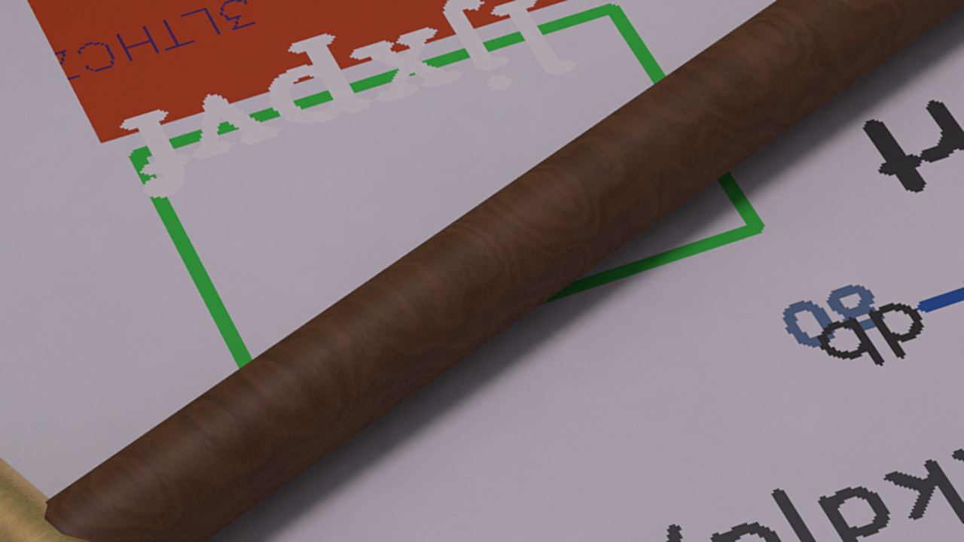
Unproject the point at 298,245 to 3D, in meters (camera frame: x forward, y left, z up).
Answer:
(0.920, 0.039, 0.005)

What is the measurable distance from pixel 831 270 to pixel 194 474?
15.1cm

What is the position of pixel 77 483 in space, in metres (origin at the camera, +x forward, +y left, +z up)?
(0.843, 0.079, -0.042)

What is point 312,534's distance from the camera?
33.97 inches

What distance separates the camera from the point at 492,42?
0.963 meters

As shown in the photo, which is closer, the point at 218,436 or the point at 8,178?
the point at 218,436

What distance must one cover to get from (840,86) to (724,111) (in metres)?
0.034

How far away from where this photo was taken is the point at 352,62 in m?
0.960

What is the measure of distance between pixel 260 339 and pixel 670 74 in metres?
0.105

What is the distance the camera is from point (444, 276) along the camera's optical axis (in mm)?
877

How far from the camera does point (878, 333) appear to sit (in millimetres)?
896

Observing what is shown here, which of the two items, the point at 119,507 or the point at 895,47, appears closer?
the point at 119,507

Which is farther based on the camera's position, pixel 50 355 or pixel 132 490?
pixel 50 355

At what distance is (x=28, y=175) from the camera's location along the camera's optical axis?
0.938 metres

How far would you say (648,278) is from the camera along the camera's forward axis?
35.80 inches

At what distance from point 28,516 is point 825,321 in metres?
0.177

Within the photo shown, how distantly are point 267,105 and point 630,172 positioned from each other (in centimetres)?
9.5

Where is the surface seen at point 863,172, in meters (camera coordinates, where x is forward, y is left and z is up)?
(0.929, -0.082, 0.021)

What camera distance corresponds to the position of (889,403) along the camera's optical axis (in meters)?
0.882

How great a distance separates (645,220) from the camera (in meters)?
0.904

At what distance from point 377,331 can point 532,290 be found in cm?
3.8
